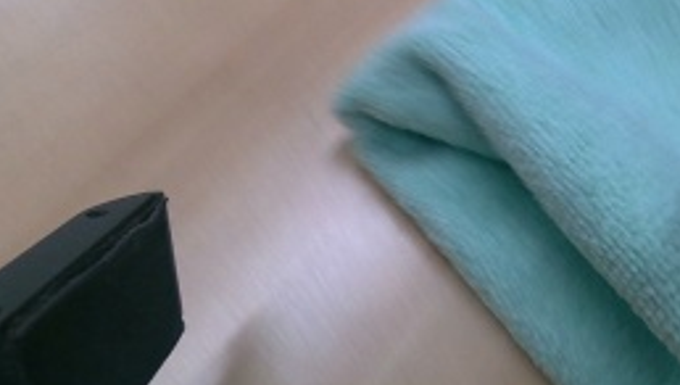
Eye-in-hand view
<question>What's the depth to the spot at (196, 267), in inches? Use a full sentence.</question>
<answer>Seen from the camera, the spot at (196, 267) lies at a depth of 5.2 in.</answer>
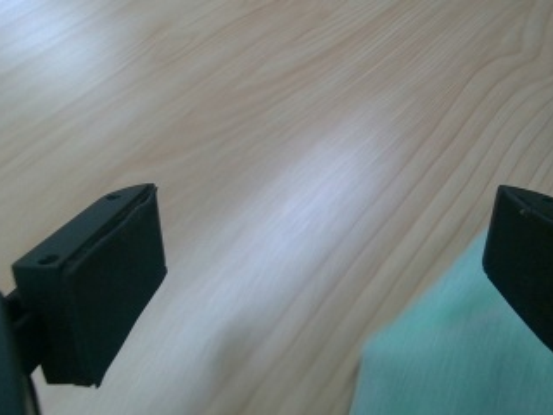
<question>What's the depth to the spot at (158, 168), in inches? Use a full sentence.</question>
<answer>Seen from the camera, the spot at (158, 168) lies at a depth of 7.5 in.</answer>
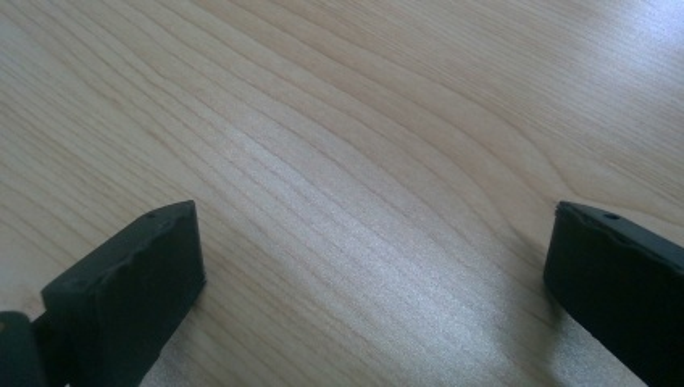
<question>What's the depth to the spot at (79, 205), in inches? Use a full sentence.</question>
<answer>Seen from the camera, the spot at (79, 205) lies at a depth of 4.2 in.</answer>
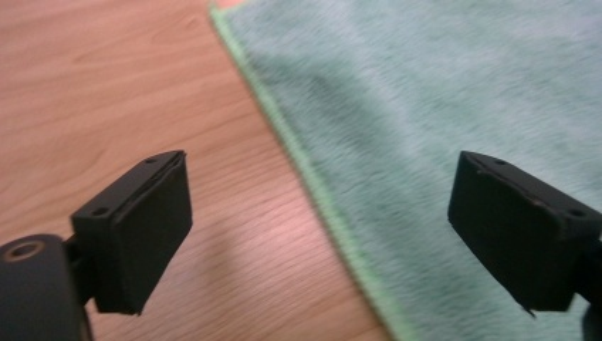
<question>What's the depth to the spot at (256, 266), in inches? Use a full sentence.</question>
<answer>Seen from the camera, the spot at (256, 266) lies at a depth of 4.4 in.</answer>
